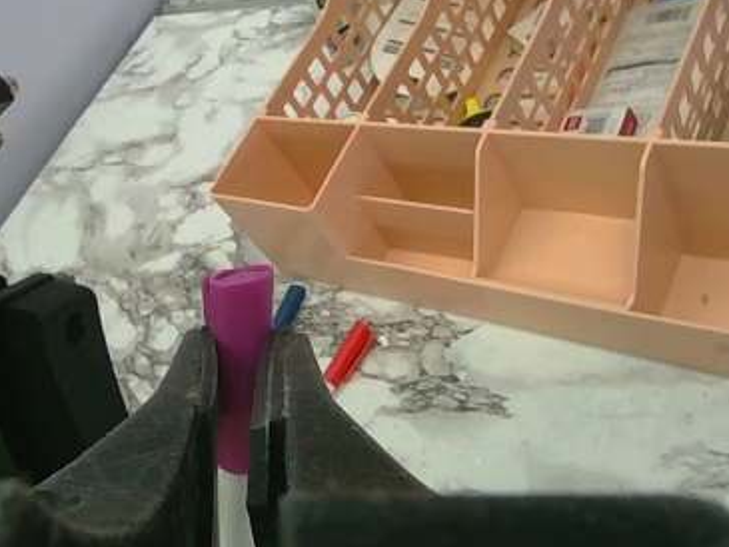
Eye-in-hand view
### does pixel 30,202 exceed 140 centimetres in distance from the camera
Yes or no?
no

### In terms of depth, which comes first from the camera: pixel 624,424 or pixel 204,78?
pixel 624,424

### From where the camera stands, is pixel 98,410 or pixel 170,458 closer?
pixel 170,458

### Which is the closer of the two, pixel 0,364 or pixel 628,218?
pixel 0,364

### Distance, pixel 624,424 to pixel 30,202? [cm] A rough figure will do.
58 centimetres

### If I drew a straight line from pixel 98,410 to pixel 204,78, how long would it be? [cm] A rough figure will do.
58 centimetres

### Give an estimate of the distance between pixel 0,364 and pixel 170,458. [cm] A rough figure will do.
11 centimetres

